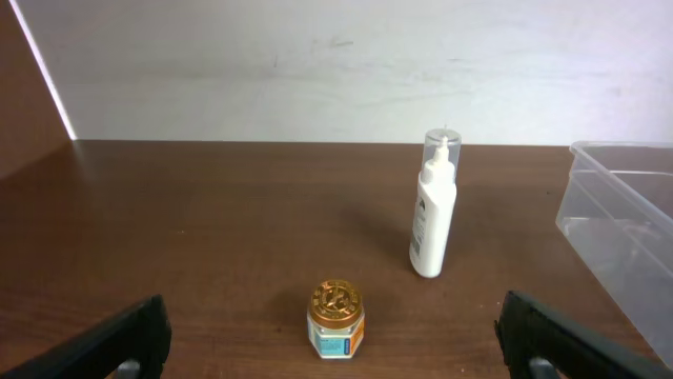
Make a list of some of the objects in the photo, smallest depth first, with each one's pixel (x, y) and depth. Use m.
- small jar with gold lid: [335, 315], 0.249 m
- white pump bottle: [436, 188], 0.297 m
- clear plastic bin: [616, 210], 0.308 m

